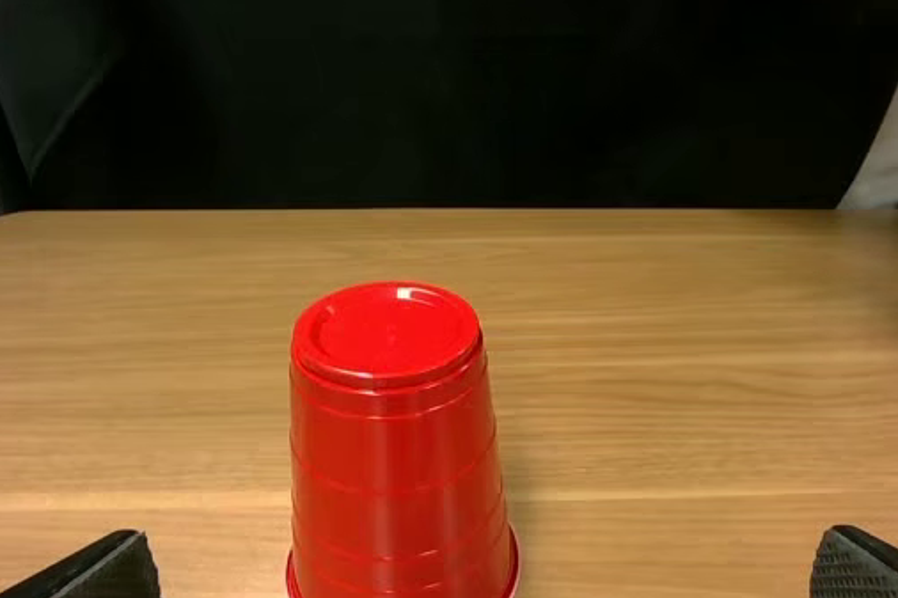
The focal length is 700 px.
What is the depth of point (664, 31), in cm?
57.8
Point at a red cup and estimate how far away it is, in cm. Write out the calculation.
Location: (403, 566)
Edges: (293, 472), (499, 472)
Apparent size = 499 - 293 = 206 px
Actual size ≈ 6.9 cm
Depth = focal length · actual size / apparent size = 700 · 6.9 / 206 = 23.4 cm
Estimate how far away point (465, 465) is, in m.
0.226
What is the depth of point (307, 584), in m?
0.248
